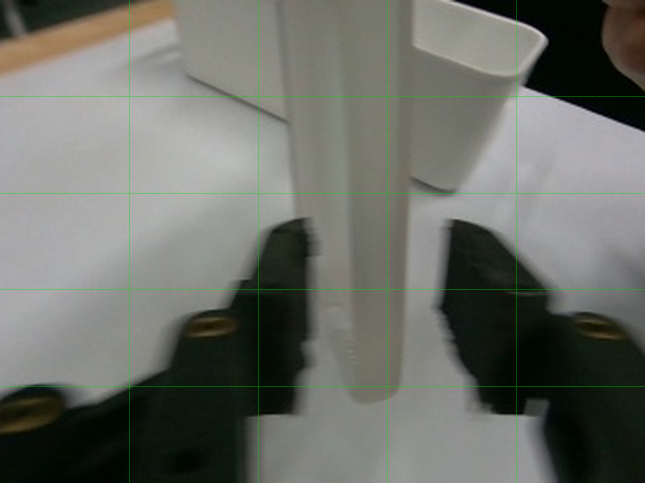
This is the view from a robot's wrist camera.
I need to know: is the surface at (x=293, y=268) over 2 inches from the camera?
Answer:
yes
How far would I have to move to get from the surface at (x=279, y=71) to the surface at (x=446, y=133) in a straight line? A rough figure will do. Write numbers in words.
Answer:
five inches
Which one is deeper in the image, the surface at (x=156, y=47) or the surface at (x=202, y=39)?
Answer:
the surface at (x=156, y=47)
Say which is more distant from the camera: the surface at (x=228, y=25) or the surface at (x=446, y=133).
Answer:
the surface at (x=228, y=25)
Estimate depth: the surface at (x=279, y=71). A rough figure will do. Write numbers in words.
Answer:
thirteen inches
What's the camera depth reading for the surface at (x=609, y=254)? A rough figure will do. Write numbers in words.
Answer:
eleven inches
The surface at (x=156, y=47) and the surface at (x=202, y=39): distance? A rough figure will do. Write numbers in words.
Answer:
four inches
